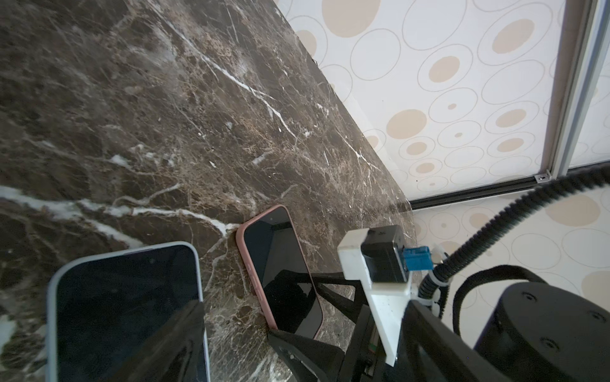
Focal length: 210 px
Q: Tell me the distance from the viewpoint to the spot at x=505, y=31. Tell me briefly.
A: About 0.403 m.
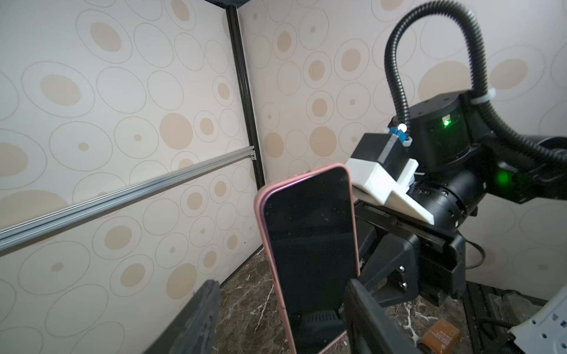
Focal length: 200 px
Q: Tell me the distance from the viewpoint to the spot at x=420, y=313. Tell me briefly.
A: About 0.537 m.
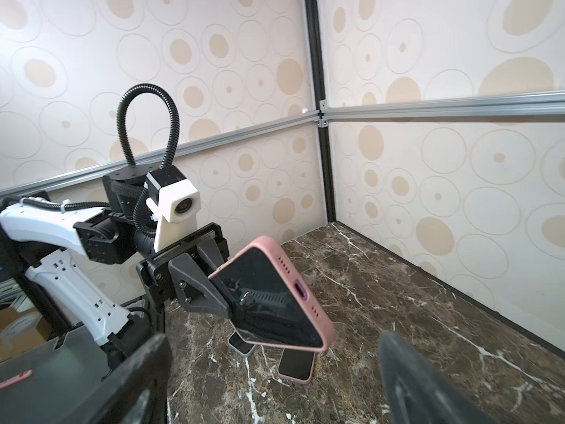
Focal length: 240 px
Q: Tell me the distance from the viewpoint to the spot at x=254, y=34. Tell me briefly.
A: About 0.744 m.
